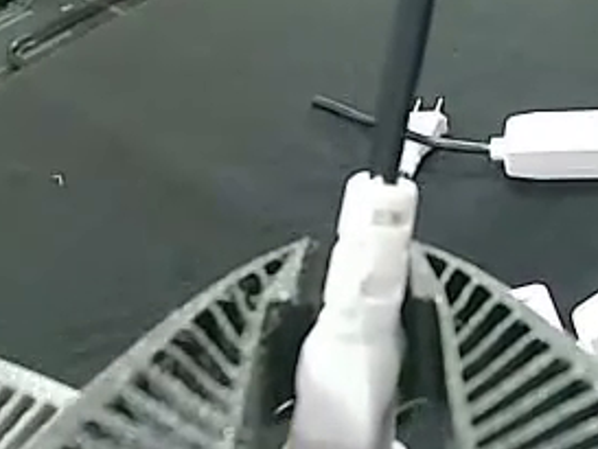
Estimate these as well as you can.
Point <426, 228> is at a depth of 44 cm.
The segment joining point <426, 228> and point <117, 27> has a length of 32 cm.
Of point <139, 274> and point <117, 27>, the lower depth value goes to point <139, 274>.
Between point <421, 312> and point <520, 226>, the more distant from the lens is point <520, 226>.
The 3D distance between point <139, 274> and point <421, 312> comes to 36 cm.
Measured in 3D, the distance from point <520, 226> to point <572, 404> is 33 cm.
